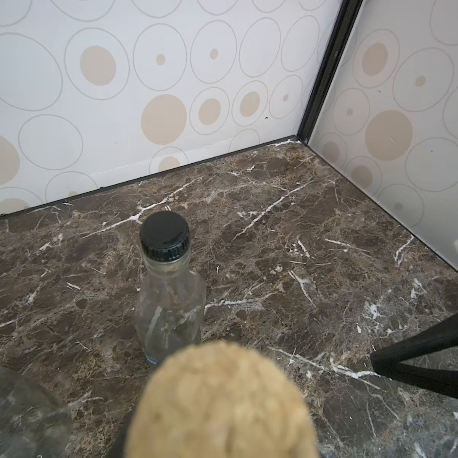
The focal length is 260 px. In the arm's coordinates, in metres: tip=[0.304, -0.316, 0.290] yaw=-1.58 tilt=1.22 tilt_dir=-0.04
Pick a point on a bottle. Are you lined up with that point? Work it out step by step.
Bottle: at (171, 301)
Spot straight below the gripper: (188, 447)
Error right in the picture ≈ -0.022 m
Error up in the picture ≈ 0.060 m
Picture right, in the arm's axes = (cos(yaw), sin(yaw)) = (cos(-1.58), sin(-1.58)) = (-0.009, -1.000)
Picture up, in the arm's axes = (-sin(yaw), cos(yaw)) = (1.000, -0.009)
Move = error right × picture right + error up × picture up = -0.022 × (-0.009, -1.000) + 0.060 × (1.000, -0.009) = (0.060, 0.021) m
Goal = tip + move = (0.304, -0.316) + (0.060, 0.021) = (0.364, -0.295) m
Distance to move = √(0.060² + 0.021²) = 0.064 m
Lined up (within 0.02 m)? 0.064 ≥ 0.02, so no
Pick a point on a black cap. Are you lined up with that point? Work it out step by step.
Black cap: at (163, 233)
Spot straight below the gripper: (188, 447)
Error right in the picture ≈ -0.026 m
Error up in the picture ≈ 0.069 m
Picture right, in the arm's axes = (cos(yaw), sin(yaw)) = (cos(-1.58), sin(-1.58)) = (-0.009, -1.000)
Picture up, in the arm's axes = (-sin(yaw), cos(yaw)) = (1.000, -0.009)
Move = error right × picture right + error up × picture up = -0.026 × (-0.009, -1.000) + 0.069 × (1.000, -0.009) = (0.069, 0.025) m
Goal = tip + move = (0.304, -0.316) + (0.069, 0.025) = (0.373, -0.291) m
Distance to move = √(0.069² + 0.025²) = 0.073 m
Lined up (within 0.02 m)? 0.073 ≥ 0.02, so no
